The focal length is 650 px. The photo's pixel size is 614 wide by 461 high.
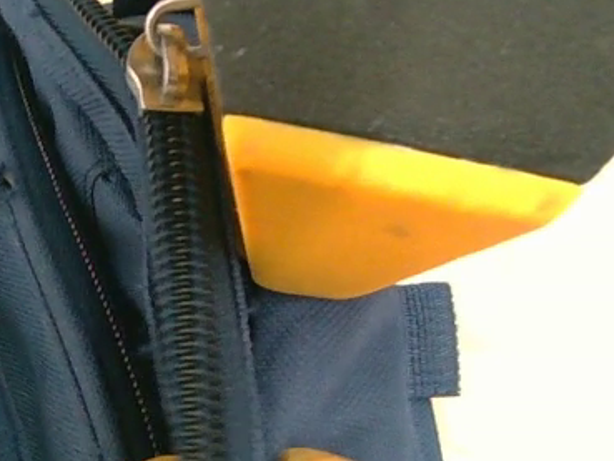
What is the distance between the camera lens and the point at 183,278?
8.6 centimetres

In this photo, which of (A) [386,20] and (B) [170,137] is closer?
(A) [386,20]

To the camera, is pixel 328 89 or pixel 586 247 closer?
pixel 328 89

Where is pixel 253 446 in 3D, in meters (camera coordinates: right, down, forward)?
(-0.007, 0.027, 0.080)

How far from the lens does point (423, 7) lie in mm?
53

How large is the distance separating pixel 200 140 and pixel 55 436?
76 millimetres

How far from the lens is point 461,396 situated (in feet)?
0.67

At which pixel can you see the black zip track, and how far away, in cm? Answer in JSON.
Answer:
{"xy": [193, 300], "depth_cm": 8.5}

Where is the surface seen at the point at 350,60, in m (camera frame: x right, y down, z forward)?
(0.003, -0.014, 0.055)

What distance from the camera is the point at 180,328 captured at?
83 millimetres

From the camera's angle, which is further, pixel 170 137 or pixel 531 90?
pixel 170 137

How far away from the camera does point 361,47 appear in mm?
54

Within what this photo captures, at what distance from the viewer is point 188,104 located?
9.3 cm

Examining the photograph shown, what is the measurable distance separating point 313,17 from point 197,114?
0.04 meters

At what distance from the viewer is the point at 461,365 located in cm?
20.9

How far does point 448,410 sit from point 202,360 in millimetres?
140

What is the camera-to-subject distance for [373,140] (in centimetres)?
5.8
